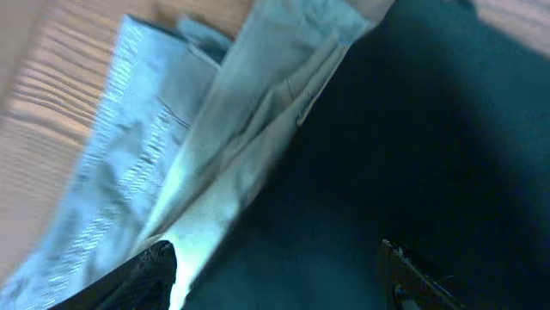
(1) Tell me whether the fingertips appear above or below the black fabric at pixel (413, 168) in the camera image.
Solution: Below
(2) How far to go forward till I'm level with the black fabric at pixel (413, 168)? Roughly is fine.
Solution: Around 3 in
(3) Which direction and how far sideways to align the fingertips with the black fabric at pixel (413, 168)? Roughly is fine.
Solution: Right 3 in
